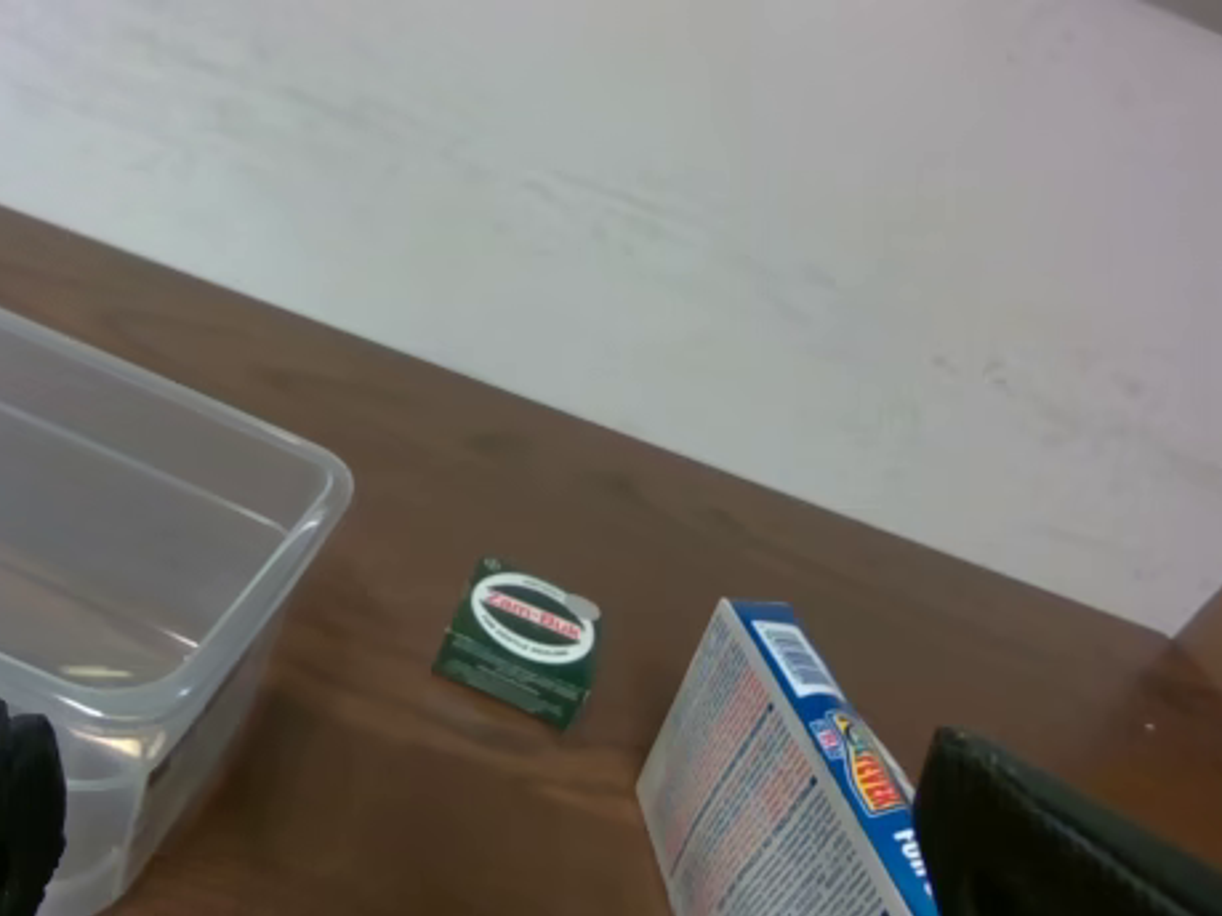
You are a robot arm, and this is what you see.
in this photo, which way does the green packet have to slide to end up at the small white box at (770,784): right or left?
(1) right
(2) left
(1)
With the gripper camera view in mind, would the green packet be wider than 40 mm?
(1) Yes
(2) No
(1)
